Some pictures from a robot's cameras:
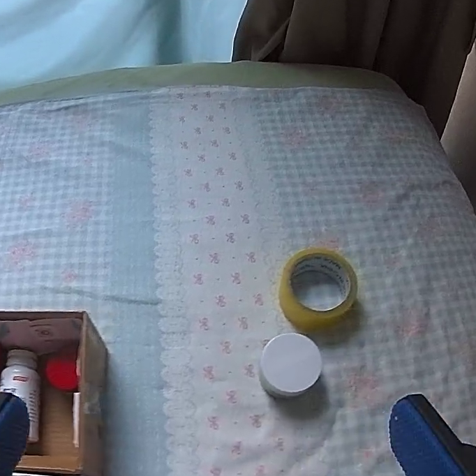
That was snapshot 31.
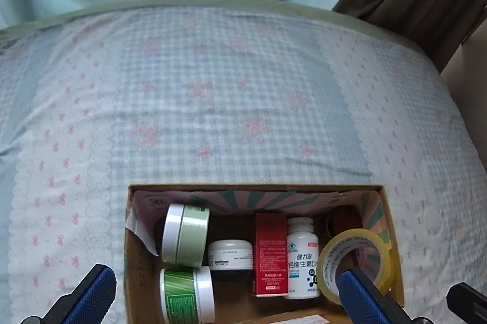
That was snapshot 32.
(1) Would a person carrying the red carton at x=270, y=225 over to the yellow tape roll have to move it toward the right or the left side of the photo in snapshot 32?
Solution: right
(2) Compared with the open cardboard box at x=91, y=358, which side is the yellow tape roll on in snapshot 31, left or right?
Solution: right
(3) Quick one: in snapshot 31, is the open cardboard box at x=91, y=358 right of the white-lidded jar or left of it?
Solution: left
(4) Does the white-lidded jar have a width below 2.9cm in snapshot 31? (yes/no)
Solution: no
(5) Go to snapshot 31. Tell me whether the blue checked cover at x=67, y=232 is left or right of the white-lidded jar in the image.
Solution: left
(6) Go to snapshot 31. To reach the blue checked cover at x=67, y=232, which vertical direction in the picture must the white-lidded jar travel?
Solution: up
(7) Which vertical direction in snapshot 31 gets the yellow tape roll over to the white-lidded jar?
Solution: down
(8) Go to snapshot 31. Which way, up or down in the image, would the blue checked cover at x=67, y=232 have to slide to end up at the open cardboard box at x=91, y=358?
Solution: down
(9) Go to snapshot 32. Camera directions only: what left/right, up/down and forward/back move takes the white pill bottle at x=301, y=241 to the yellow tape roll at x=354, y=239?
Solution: 6.5cm to the right / 0.3cm up / 1.9cm back
